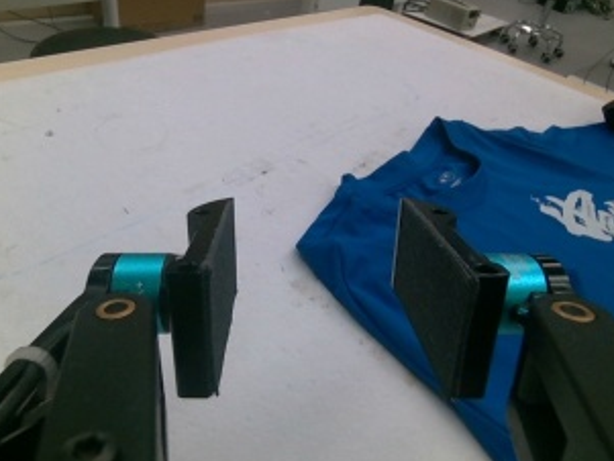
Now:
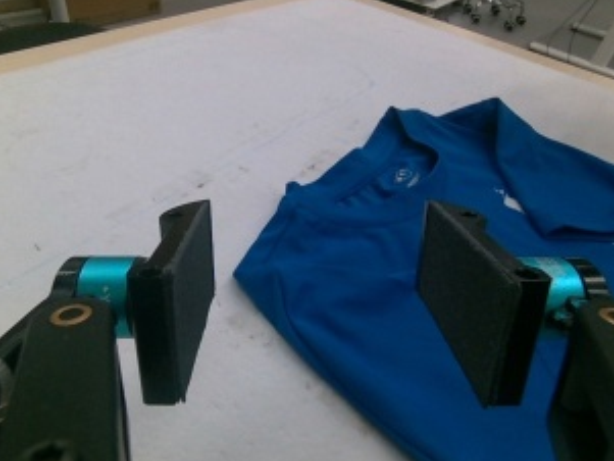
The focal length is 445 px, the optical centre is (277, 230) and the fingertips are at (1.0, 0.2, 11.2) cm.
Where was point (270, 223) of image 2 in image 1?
[327, 207]
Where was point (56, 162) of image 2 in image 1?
[138, 143]
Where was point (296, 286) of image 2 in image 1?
[353, 259]
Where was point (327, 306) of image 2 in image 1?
[379, 278]
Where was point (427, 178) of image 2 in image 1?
[468, 182]
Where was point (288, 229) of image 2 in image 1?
[344, 214]
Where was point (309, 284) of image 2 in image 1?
[364, 258]
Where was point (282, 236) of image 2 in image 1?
[338, 219]
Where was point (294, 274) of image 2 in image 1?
[352, 248]
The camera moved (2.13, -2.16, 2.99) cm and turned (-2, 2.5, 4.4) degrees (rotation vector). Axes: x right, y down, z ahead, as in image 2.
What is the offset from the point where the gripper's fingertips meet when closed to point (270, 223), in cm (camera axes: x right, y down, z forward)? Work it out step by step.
Match in image 1: (327, 207)
Lens distortion: small
With the camera's turn undone = (327, 207) rotated by (2, -2.5, -4.4) degrees = (305, 188)
Shift in x = 305 − 270 = 35 px
Pixels from centre = 305 − 277 = 28 px
Depth = (focal length × move right − pixels from centre × move ahead) / shift = (445 × 2.13 − 28 × 2.99) / 35 = (947.85 − 83.72) / 35 = 864.13 / 35 = 24.7 cm
Right of the camera = (x − centre x) × depth / focal length = (270 − 277) × 24.7 / 445 = -0.4 cm
Down from the camera = (y − centre y) × depth / focal length = (223 − 230) × 24.7 / 445 = -0.4 cm
From the fingertips = (right, down, depth) − fingertips = (-0.4, -0.4, 24.7) − (1.0, 0.2, 11.2) = (-1.4, -0.6, 13.5) cm
Would the fingertips close on that exact spot? no
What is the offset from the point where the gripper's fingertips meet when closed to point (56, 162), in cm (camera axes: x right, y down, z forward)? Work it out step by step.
Match in image 1: (138, 143)
Lens distortion: small
With the camera's turn undone = (138, 143) rotated by (2, -2.5, -4.4) degrees = (108, 137)
Shift in x = 108 − 56 = 52 px
Pixels from centre = 108 − 277 = -169 px
Depth = (focal length × move right − pixels from centre × move ahead) / shift = (445 × 2.13 − (-169) × 2.99) / 52 = (947.85 − (-505.31)) / 52 = 1453.16 / 52 = 27.9 cm
Right of the camera = (x − centre x) × depth / focal length = (56 − 277) × 27.9 / 445 = -13.9 cm
Down from the camera = (y − centre y) × depth / focal length = (162 − 230) × 27.9 / 445 = -4.3 cm
From the fingertips = (right, down, depth) − fingertips = (-13.9, -4.3, 27.9) − (1.0, 0.2, 11.2) = (-14.9, -4.5, 16.7) cm
Would the fingertips close on that exact spot? no
